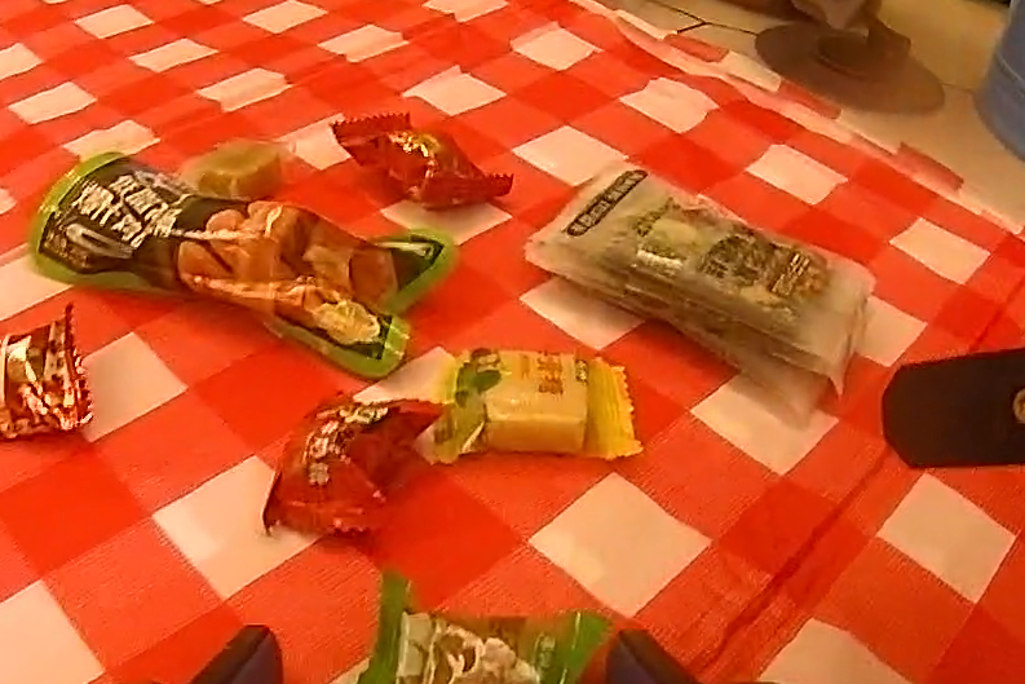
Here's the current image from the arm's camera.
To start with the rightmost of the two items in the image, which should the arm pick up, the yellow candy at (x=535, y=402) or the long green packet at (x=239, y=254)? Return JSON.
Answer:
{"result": "the yellow candy"}
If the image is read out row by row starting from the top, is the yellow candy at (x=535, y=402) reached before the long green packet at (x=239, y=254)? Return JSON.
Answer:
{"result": "no"}
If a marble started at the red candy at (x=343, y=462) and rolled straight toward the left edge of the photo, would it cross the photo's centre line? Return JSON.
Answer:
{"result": "no"}
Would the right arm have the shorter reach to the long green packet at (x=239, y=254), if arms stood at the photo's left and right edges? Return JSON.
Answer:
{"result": "no"}
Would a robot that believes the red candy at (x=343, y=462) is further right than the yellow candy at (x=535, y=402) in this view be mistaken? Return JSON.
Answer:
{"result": "yes"}
